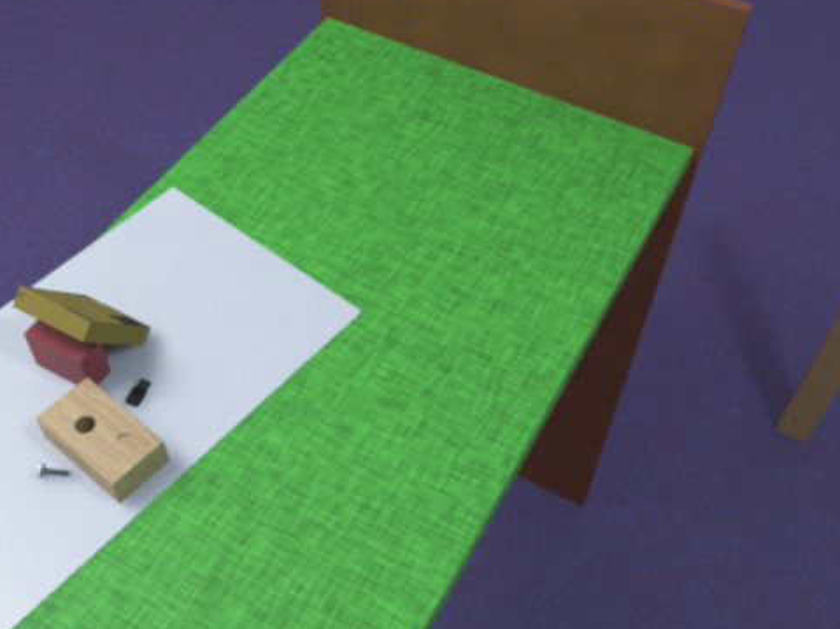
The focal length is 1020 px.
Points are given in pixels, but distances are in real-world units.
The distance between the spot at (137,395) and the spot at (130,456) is 3.7 inches.
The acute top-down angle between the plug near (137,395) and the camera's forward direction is 17 deg.
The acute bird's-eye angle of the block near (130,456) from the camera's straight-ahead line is 53 deg.
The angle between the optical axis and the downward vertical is 39 deg.
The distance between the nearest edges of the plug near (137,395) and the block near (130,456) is 0.6 inches.
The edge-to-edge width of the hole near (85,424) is 0.8 inches.
